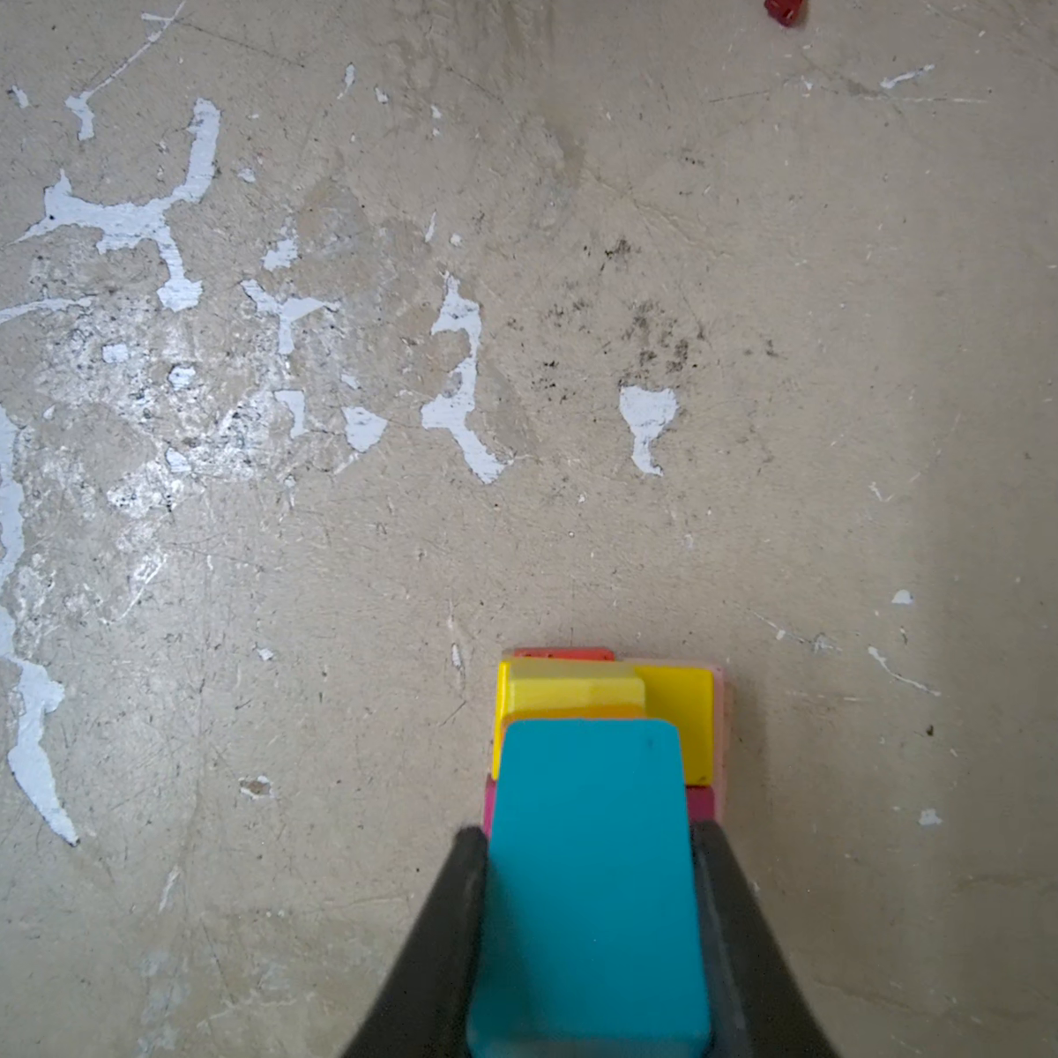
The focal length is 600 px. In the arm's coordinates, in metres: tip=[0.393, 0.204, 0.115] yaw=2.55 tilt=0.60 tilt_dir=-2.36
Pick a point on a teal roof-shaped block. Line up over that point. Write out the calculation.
Teal roof-shaped block: at (591, 880)
Where the gripper would land: (568, 865)
Offset right in the picture: about 0.001 m
Offset up in the picture: about 0.003 m
Picture right, in the arm's axes = (cos(yaw), sin(yaw)) = (cos(2.55), sin(2.55)) = (-0.830, 0.558)
Picture up, in the arm's axes = (-sin(yaw), cos(yaw)) = (-0.558, -0.830)
Move = offset right * picture right + offset up * picture up = 0.001 * (-0.830, 0.558) + 0.003 * (-0.558, -0.830) = (-0.003, -0.002) m
Target = tip + move = (0.393, 0.204) + (-0.003, -0.002) = (0.390, 0.202) m
Distance to move = sqrt((-0.003)^2 + (-0.002)^2) = 0.004 m
Lined up to begin with (within 0.02 m)? 0.004 < 0.02, so yes
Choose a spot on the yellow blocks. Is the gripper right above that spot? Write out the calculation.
Yellow blocks: at (569, 686)
Where the gripper would land: (568, 865)
Offset right in the picture: about 0.004 m
Offset up in the picture: about 0.022 m
Picture right, in the arm's axes = (cos(yaw), sin(yaw)) = (cos(2.55), sin(2.55)) = (-0.830, 0.558)
Picture up, in the arm's axes = (-sin(yaw), cos(yaw)) = (-0.558, -0.830)
Move = offset right * picture right + offset up * picture up = 0.004 * (-0.830, 0.558) + 0.022 * (-0.558, -0.830) = (-0.016, -0.016) m
Target = tip + move = (0.393, 0.204) + (-0.016, -0.016) = (0.377, 0.188) m
Distance to move = sqrt((-0.016)^2 + (-0.016)^2) = 0.023 m
Lined up (within 0.02 m)? 0.023 >= 0.02, so no
